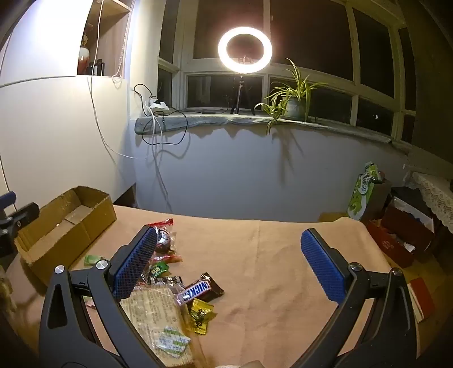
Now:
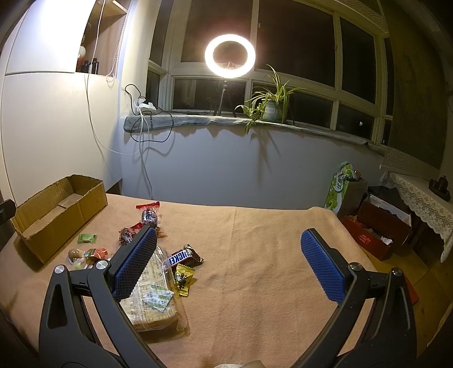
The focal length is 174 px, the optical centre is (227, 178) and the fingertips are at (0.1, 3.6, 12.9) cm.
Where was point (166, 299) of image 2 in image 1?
[181, 345]
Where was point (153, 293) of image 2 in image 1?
[166, 338]
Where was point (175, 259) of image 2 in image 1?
[192, 293]
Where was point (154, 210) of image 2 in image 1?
[167, 230]
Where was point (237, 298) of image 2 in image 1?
[261, 336]
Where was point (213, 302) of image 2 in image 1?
[235, 341]
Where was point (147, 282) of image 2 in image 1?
[159, 326]
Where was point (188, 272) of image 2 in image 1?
[207, 308]
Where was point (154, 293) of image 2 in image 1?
[167, 338]
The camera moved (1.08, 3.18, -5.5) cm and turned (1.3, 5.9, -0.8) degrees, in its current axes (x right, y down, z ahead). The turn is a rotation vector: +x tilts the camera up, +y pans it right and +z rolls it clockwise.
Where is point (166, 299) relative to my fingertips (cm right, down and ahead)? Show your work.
In image 1: (181, 345)
Lens distortion: too large to triangulate
Depth by eye: about 15.3 cm
Right of the camera: about -6.9 cm
Down from the camera: about 13.8 cm
From the fingertips = (right, down, depth) - fingertips = (-6.9, 13.8, 15.3) - (0.1, 3.6, 12.9) = (-7.0, 10.2, 2.4) cm
If I closed now, would that point be between the fingertips? no
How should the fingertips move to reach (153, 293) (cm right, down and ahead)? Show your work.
In image 1: (166, 338)
Lens distortion: too large to triangulate
Depth by eye: about 15.5 cm
Right of the camera: about -8.6 cm
Down from the camera: about 13.4 cm
From the fingertips = (right, down, depth) - fingertips = (-8.6, 13.4, 15.5) - (0.1, 3.6, 12.9) = (-8.7, 9.8, 2.6) cm
If I closed now, would that point be between the fingertips? no
